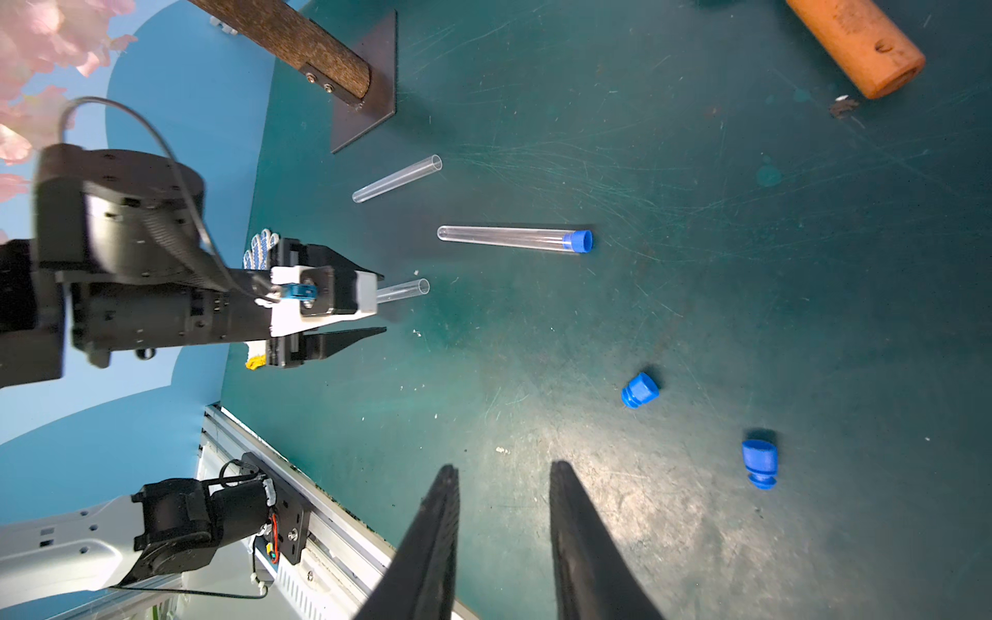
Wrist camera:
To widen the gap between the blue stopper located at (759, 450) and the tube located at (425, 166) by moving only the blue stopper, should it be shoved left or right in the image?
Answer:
right
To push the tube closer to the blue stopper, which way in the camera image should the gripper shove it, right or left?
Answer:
right
